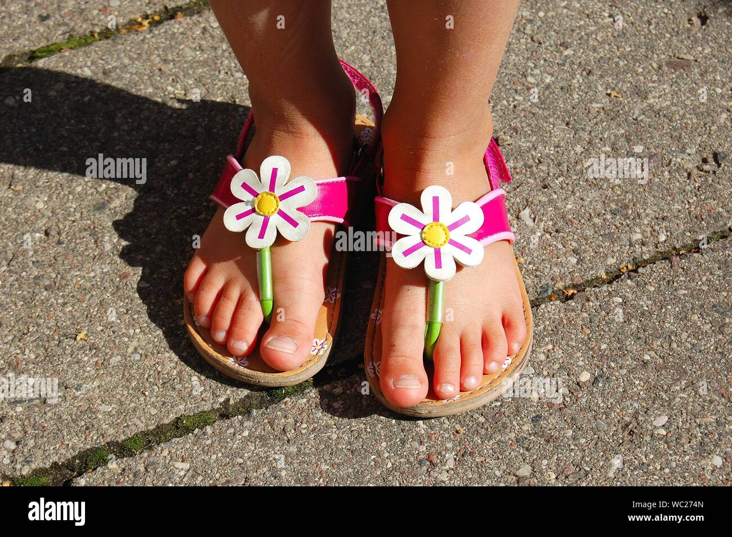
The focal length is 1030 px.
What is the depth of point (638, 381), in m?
0.430
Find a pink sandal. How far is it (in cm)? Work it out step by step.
Position in the image: (293, 223)
Opposite edges: (242, 379), (346, 63)
Size in pixels = √((346 - 242)² + (379 - 63)²) = 333 px
Actual size ≈ 14.0 cm
Distance from the camera = focal length × actual size / size in pixels = 1030 × 14.0 / 333 = 43.3 cm
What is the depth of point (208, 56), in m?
0.548
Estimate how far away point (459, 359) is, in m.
0.416
